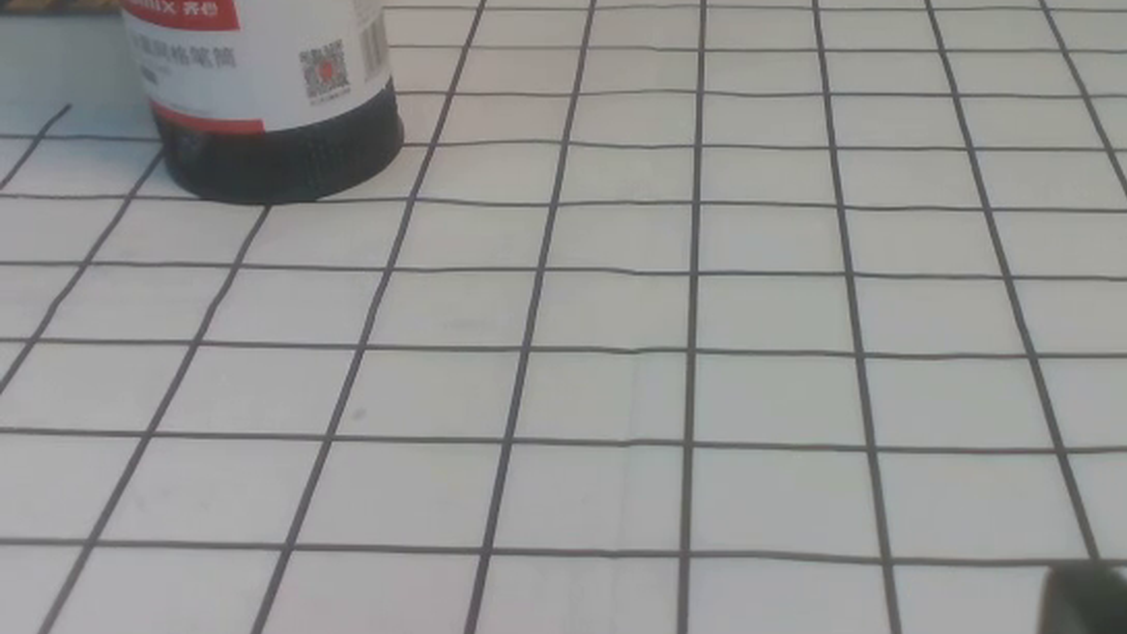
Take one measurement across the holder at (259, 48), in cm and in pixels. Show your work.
True size ≈ 7.9 cm
Edges: (134, 64), (383, 22)
Apparent size = √((383 − 134)² + (64 − 22)²) = 253 px
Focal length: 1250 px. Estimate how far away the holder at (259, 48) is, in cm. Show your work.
Depth = focal length × true size / apparent size = 1250 × 7.9 / 253 = 39.0 cm
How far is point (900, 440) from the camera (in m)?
0.324
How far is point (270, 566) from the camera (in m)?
0.297
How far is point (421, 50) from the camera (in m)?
0.505
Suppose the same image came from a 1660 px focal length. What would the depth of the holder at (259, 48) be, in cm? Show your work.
Depth = focal length × true size / apparent size = 1660 × 7.9 / 253 = 51.8 cm
